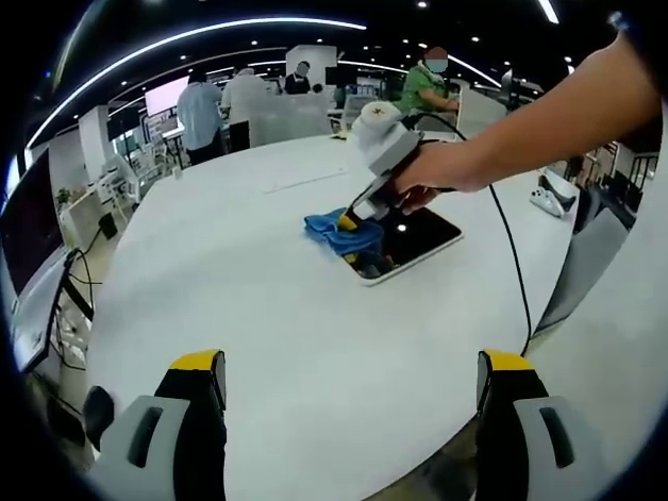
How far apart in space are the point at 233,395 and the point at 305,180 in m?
0.533

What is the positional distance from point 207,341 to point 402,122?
1.175 ft

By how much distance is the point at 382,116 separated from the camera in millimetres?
212

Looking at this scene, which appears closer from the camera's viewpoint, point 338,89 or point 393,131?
point 393,131

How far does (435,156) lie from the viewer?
212mm

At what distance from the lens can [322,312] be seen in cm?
26.7

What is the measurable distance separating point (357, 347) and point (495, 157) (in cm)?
24.5

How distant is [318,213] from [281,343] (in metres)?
0.280

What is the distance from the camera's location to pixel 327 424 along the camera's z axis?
162mm

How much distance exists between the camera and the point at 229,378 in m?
0.197

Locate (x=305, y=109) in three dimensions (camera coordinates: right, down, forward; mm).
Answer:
(-172, -815, 1107)

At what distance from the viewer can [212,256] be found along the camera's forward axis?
35.6 cm

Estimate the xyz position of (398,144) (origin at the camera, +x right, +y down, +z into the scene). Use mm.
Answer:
(71, -121, 226)

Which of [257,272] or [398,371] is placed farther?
[257,272]

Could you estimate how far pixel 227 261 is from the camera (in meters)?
0.346

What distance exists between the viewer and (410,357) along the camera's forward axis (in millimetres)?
212

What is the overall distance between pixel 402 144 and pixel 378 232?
151 mm

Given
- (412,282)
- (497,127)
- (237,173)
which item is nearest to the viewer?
(497,127)

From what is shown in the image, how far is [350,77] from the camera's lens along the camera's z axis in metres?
3.830

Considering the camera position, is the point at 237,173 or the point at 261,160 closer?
the point at 237,173

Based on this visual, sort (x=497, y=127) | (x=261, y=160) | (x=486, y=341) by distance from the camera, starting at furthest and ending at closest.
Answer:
(x=261, y=160) > (x=486, y=341) > (x=497, y=127)

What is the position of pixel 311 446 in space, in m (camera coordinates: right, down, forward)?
(-0.024, 0.176, 0.145)

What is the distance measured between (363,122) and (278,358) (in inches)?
10.90
